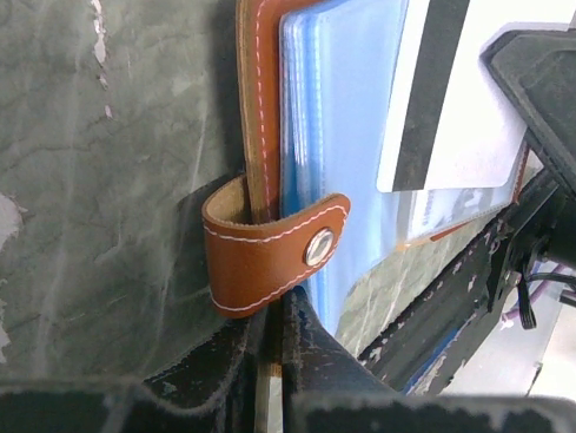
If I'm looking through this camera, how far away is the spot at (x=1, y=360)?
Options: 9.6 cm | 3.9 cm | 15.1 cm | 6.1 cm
9.6 cm
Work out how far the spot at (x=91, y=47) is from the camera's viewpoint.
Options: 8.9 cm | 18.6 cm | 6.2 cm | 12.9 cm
8.9 cm
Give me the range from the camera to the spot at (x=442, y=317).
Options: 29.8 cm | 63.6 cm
29.8 cm
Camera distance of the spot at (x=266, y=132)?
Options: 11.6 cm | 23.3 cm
11.6 cm
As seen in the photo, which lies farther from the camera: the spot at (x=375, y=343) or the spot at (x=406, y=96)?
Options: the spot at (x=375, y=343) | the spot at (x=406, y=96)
the spot at (x=375, y=343)
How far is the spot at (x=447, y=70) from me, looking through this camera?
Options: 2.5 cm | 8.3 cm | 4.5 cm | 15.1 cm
15.1 cm
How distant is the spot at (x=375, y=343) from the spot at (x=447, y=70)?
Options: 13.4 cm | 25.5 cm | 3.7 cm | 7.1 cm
13.4 cm
